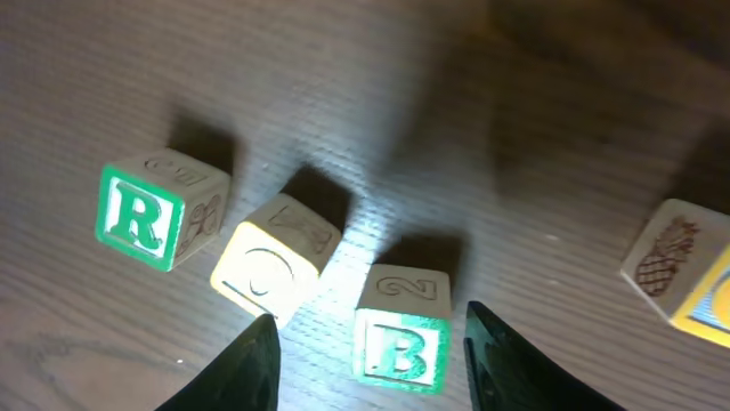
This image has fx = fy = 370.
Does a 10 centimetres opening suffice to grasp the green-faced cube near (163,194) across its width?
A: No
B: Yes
B: Yes
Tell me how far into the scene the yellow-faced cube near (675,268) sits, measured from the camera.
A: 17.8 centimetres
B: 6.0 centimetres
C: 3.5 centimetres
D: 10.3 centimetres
D: 10.3 centimetres
